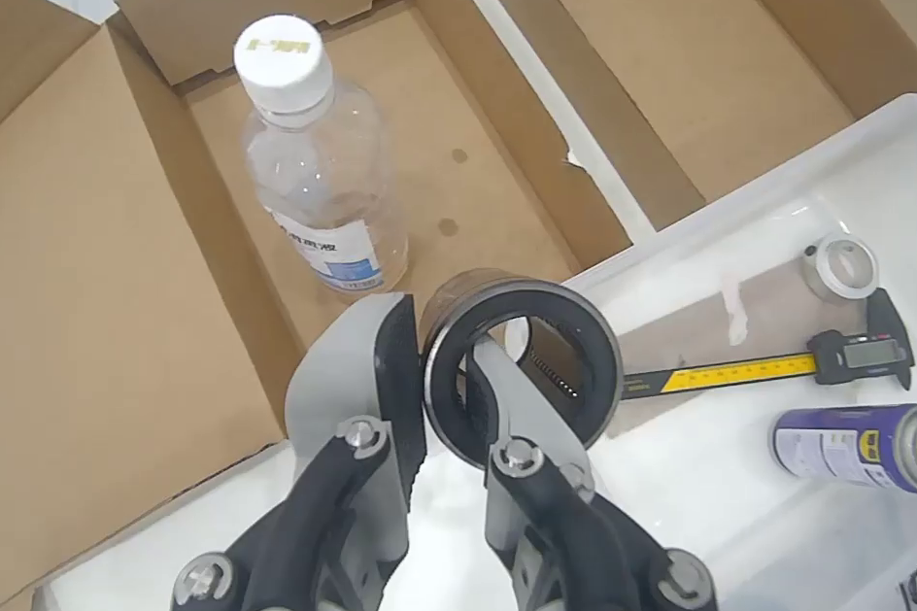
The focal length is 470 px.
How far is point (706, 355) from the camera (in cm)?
31.1
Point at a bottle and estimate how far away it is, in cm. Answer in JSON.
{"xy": [314, 133], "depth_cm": 17.5}
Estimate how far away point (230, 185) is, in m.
0.341
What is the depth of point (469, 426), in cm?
13.1
